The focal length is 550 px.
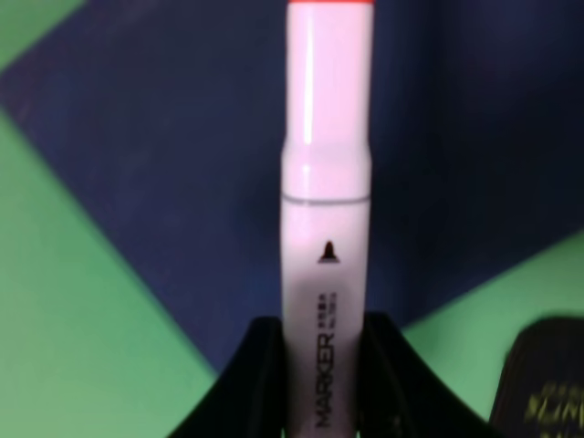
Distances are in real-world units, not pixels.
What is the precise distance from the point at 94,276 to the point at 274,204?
0.272 feet

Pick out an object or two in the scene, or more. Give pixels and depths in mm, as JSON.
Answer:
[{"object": "thick white marker pen", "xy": [326, 228], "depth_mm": 97}]

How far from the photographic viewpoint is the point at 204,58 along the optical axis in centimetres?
19.9

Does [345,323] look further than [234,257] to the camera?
No

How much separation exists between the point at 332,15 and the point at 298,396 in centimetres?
6.9

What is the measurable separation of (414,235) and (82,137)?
0.430 feet

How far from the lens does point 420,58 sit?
0.20 meters

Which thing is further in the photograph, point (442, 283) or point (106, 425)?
point (106, 425)

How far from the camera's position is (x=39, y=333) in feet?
0.79

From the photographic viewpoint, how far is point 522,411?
239 millimetres

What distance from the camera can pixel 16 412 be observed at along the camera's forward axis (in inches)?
10.05

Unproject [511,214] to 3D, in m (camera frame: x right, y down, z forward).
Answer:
(0.083, -0.001, 0.211)

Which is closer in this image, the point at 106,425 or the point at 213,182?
the point at 213,182

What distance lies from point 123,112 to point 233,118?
0.04 meters

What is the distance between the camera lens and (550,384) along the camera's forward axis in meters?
0.24

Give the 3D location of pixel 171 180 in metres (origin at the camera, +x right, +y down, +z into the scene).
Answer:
(-0.046, -0.014, 0.211)

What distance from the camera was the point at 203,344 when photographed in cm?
22.9

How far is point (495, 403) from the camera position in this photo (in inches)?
9.49
